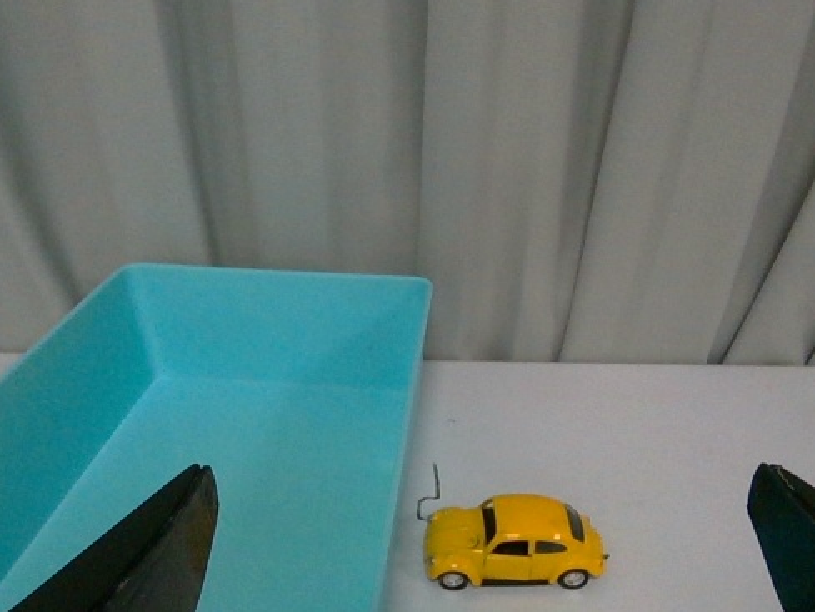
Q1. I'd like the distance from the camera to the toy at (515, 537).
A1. Approx. 0.37 m

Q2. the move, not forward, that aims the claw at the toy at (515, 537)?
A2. Right by 0.05 m and down by 0.22 m

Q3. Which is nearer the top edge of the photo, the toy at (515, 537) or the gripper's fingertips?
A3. The gripper's fingertips

